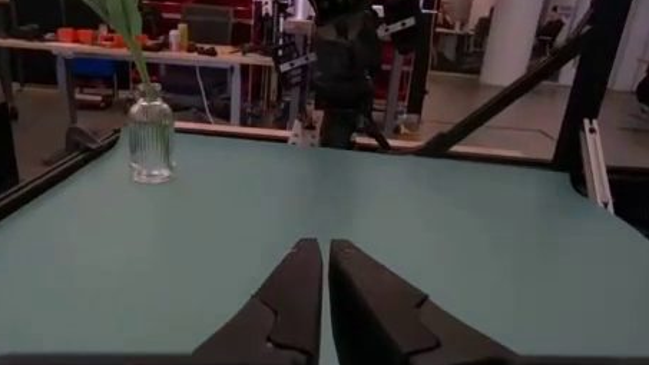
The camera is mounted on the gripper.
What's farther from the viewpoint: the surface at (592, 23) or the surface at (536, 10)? The surface at (536, 10)
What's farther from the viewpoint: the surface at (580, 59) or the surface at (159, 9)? The surface at (159, 9)
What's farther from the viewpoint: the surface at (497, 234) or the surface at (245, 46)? The surface at (245, 46)
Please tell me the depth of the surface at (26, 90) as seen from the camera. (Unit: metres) Approximately 4.6m
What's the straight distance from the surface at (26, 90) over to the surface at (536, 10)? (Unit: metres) Approximately 5.5m
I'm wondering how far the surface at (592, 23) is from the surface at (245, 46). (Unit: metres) Approximately 2.8m
